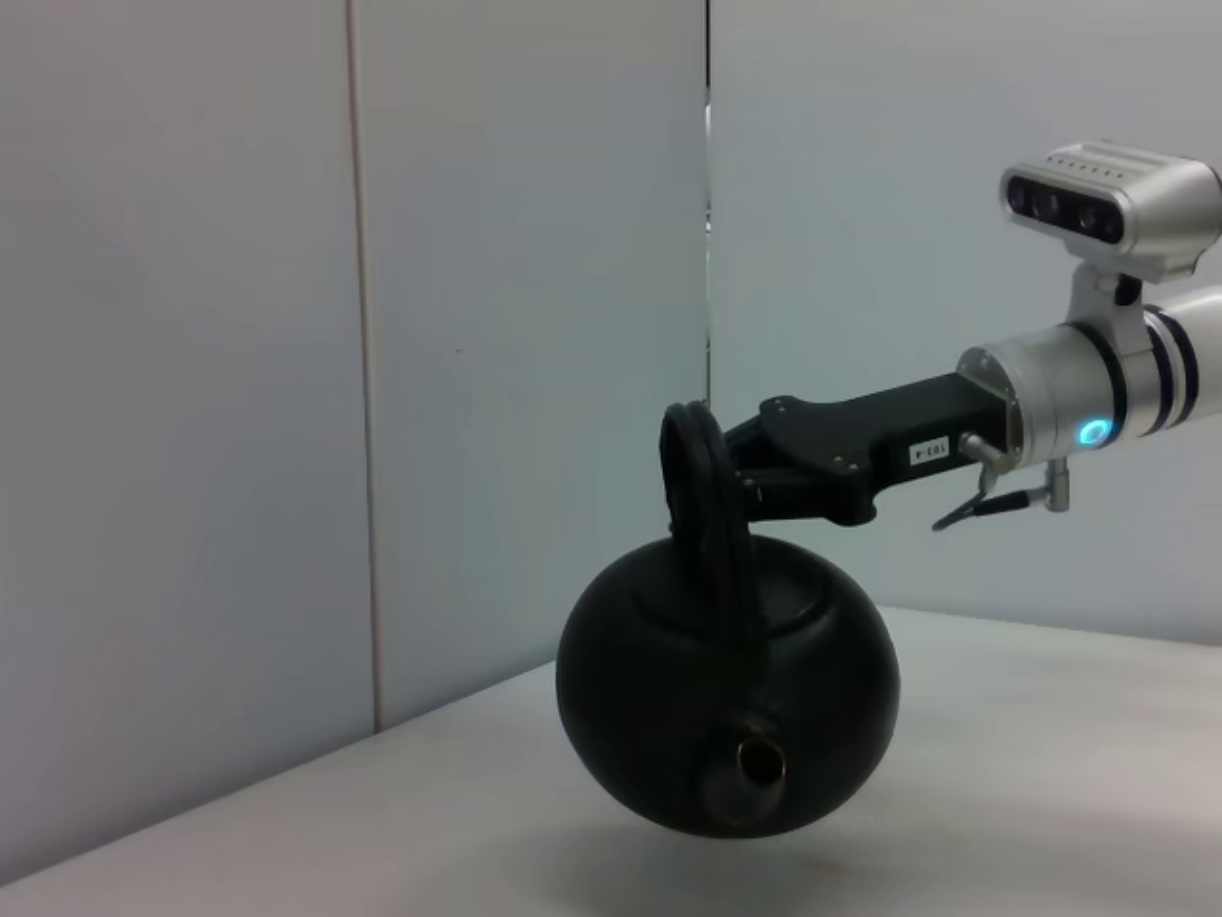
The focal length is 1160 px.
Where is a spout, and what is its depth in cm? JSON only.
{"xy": [745, 772], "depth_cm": 38.2}
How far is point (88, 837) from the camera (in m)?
0.500
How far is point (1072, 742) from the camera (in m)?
0.606
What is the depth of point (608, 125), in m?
0.802
